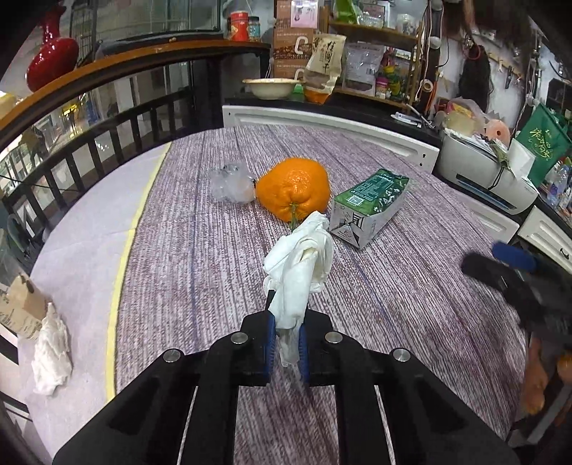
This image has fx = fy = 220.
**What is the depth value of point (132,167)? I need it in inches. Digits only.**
14.4

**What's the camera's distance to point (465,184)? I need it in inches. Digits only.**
20.2

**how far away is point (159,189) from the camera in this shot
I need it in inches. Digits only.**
11.9

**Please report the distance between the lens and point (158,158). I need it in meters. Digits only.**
0.383

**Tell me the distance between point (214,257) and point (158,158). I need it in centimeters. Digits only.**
32.1

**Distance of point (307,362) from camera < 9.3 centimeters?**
yes

